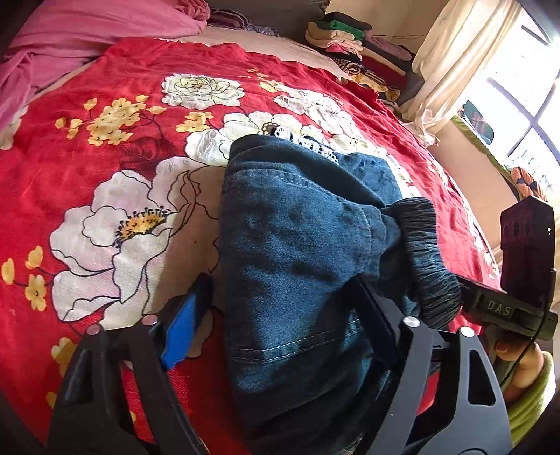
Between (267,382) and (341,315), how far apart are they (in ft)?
0.146

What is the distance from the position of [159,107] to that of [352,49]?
173.0cm

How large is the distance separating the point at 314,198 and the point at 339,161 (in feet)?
0.283

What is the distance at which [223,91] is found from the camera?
233 mm

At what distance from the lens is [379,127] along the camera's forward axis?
0.385m

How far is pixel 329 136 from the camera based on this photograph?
0.263m

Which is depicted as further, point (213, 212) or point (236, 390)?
point (213, 212)

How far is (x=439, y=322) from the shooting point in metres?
0.090

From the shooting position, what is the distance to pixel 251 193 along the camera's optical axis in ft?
0.350

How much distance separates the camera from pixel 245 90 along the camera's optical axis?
0.833 ft

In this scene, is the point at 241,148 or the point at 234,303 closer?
the point at 234,303

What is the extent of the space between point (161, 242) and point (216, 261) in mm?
33

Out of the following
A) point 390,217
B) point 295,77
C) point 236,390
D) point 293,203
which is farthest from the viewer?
point 295,77

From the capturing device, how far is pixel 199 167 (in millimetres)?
150

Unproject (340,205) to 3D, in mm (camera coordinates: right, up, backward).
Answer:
(33, 10, -115)

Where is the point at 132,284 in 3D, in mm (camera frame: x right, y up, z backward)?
(-76, -31, -89)

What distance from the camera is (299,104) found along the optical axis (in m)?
0.278
